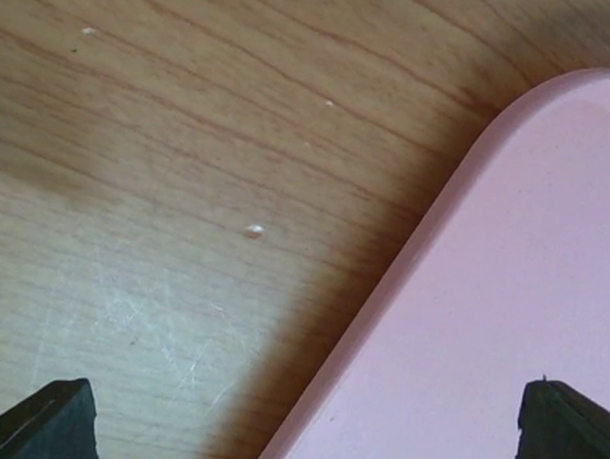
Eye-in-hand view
Q: how far away is the spot at pixel <541, 184> from the camera in this shot
(Unit: millimetres) Digits only.
A: 150
Q: How far is the spot at pixel <379, 307> to the spot at pixel <541, 184> (millimetres)? Digits only.
A: 52
Q: Need to know how much deeper the spot at pixel <540, 135> is than the spot at pixel <169, 127>. (Unit: millimetres) Digits only.
A: 27
Q: What's the distance to the spot at pixel <265, 171> from the camera position (millimetres)? Digits only.
A: 127
